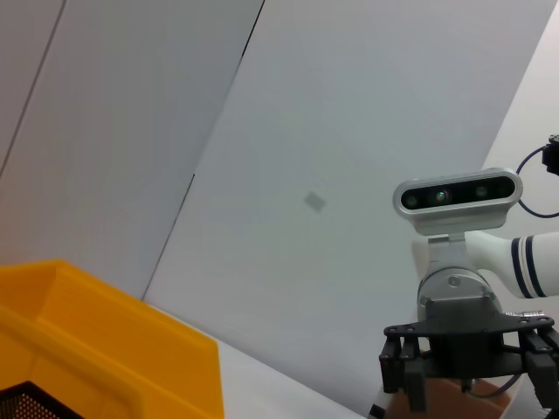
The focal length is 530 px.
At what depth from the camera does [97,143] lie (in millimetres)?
574

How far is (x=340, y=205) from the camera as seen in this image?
802 mm

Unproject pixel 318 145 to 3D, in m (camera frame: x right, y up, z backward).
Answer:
(0.068, 0.101, -0.807)

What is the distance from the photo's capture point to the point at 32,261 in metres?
0.56

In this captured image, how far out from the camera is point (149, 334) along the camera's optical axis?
19.69 inches

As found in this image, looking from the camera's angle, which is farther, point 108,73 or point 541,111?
point 541,111

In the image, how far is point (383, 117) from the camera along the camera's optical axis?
2.578 ft

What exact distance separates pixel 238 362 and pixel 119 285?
206 millimetres

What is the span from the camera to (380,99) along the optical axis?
2.580 ft

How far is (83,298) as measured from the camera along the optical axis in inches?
20.33

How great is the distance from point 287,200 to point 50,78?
16.65 inches

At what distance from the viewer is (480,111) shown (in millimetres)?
761

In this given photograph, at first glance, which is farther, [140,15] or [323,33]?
[323,33]

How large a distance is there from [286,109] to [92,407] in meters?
0.55

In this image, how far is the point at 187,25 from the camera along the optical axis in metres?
0.65

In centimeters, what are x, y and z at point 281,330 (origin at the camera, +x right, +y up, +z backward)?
(1.3, -18.4, -82.4)

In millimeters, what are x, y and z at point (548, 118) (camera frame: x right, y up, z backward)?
(876, 299, -1712)

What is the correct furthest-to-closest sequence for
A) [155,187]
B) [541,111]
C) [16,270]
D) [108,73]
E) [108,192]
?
[541,111]
[155,187]
[108,192]
[108,73]
[16,270]

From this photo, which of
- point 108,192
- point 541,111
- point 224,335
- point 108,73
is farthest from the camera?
point 541,111

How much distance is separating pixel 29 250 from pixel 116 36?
23.1 cm

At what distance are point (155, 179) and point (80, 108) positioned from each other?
217 mm

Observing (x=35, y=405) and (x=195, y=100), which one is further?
(x=195, y=100)

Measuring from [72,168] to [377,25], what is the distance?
48.5 centimetres
